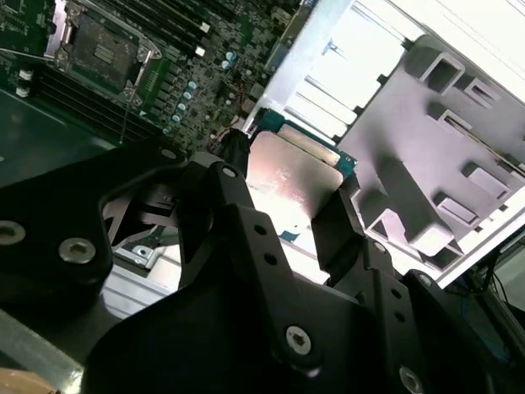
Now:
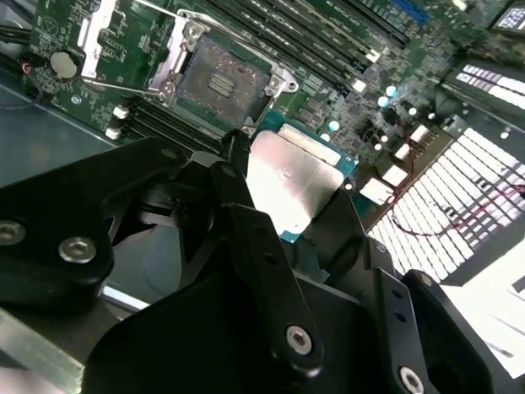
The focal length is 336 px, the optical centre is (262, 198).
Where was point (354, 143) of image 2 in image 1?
[215, 100]
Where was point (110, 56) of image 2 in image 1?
[16, 30]
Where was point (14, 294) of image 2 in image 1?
on the gripper
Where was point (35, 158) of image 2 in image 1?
out of view
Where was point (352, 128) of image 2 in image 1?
[210, 88]
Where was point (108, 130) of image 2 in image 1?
[17, 89]
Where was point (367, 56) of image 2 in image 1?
[201, 27]
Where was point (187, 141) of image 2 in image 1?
[85, 100]
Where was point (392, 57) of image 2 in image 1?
[229, 30]
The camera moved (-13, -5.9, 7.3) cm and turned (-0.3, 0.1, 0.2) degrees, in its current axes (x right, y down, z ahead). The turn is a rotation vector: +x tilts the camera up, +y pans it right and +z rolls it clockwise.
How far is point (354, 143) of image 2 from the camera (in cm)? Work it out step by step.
Same point in image 1: (215, 100)
Lens distortion: small
Corrected for the turn = (215, 100) rotated by (0.3, -0.1, -0.2) degrees = (214, 98)
Disparity in x = 214 - 354 = -140 px
Pixels from centre = 214 - 262 = -48 px
Depth = (focal length * move right - pixels from centre * move ahead) / disparity = (336 * (-13) - (-48) * 7.3) / (-140) = (-4368 - (-350.4)) / (-140) = -4017.6 / (-140) = 28.7 cm
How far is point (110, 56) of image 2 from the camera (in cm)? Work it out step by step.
Same point in image 1: (16, 30)
Lens distortion: small
Corrected for the turn = (16, 30) rotated by (0.3, -0.1, -0.2) degrees = (14, 28)
Disparity in x = 14 - 110 = -96 px
Pixels from centre = 14 - 262 = -248 px
Depth = (focal length * move right - pixels from centre * move ahead) / disparity = (336 * (-13) - (-248) * 7.3) / (-96) = (-4368 - (-1810.4)) / (-96) = -2557.6 / (-96) = 26.6 cm
